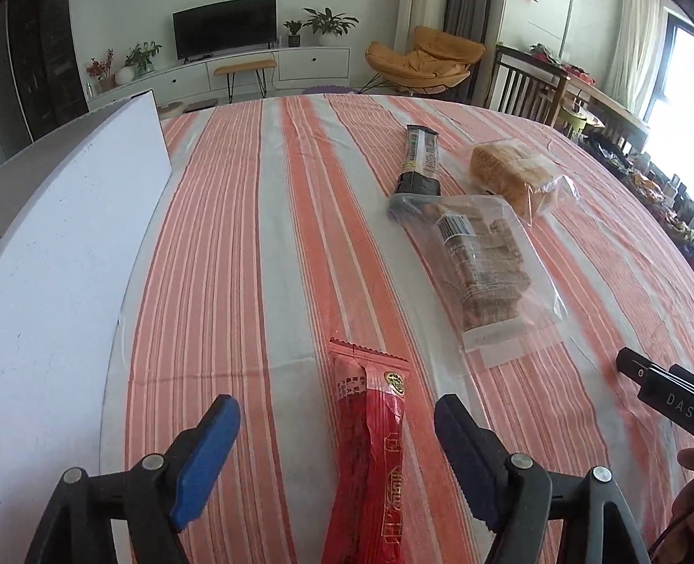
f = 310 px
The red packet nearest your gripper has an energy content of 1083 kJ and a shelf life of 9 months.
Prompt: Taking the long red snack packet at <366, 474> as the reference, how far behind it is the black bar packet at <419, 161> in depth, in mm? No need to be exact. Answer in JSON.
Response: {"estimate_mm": 181}

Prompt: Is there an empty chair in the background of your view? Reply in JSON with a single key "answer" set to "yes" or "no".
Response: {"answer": "yes"}

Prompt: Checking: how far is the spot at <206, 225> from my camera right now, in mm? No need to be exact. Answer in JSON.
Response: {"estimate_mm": 223}

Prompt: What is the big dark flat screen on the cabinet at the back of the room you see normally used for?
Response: Watching programmes and videos

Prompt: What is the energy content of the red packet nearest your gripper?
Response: 1083 kJ

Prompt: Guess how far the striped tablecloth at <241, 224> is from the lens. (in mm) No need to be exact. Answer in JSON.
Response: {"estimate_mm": 224}

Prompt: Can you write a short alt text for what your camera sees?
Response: A robot gripper reaches towards packaged snacks on a striped cloth in a living room.

